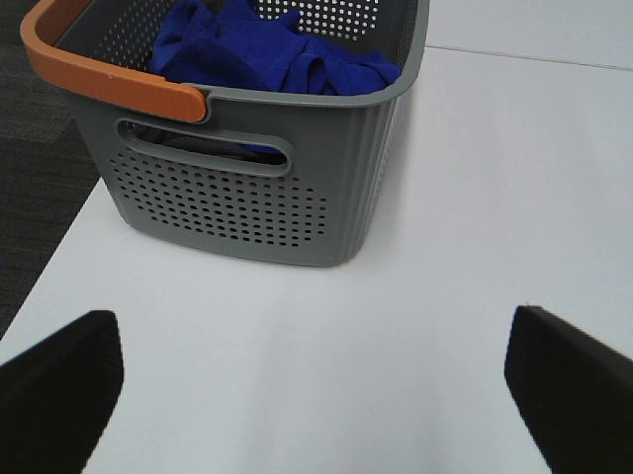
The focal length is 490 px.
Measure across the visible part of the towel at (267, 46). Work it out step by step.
Real size ≈ 25.2 cm
Edges: (159, 35), (385, 58)
Apparent size = sqrt((385 - 159)^2 + (58 - 35)^2) = 227 px
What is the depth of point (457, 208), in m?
0.49
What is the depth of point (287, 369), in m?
0.37
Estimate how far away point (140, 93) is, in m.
0.29
